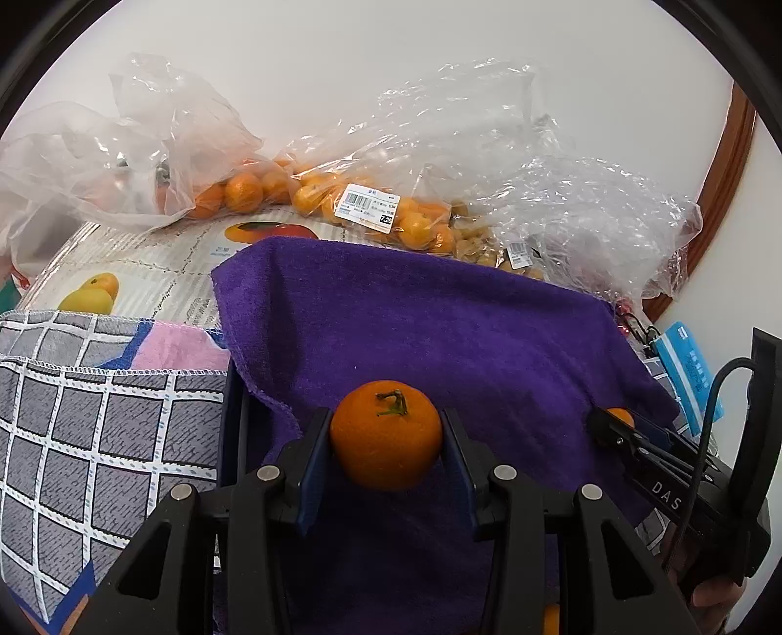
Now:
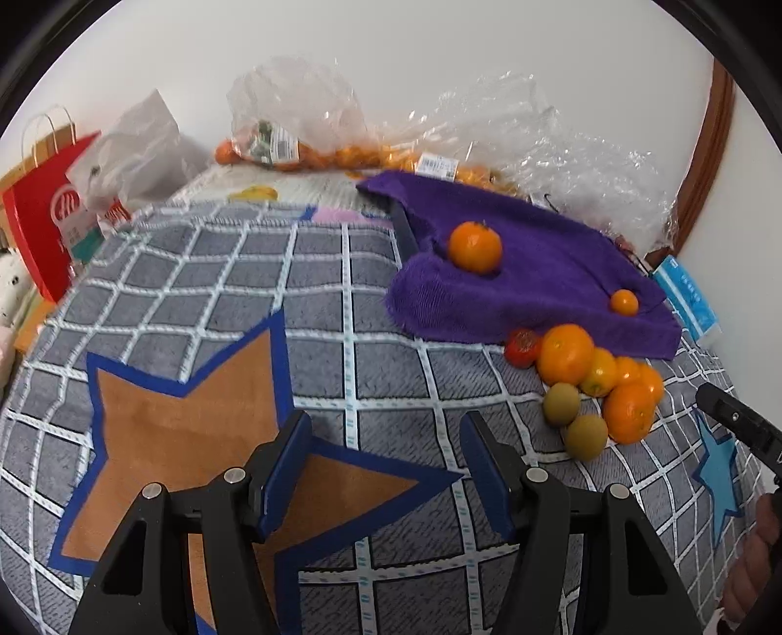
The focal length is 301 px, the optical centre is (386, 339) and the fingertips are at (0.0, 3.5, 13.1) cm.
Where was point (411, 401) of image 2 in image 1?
out of view
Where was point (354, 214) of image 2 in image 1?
[199, 335]
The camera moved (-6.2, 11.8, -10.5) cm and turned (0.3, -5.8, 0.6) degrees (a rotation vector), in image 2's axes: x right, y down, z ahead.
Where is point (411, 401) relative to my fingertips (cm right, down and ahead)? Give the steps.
In image 1: out of view, so can't triangulate
Depth ≈ 14.3 cm
Right of the camera = (x − centre x) × depth / focal length = (411 − 386) × 14.3 / 301 = 1.2 cm
Down from the camera = (y − centre y) × depth / focal length = (401 − 339) × 14.3 / 301 = 2.9 cm
From the fingertips = (right, down, depth) − fingertips = (1.2, 2.9, 14.3) − (0.0, 3.5, 13.1) = (1.2, -0.6, 1.2) cm
Is that point where the fingertips would close? maybe
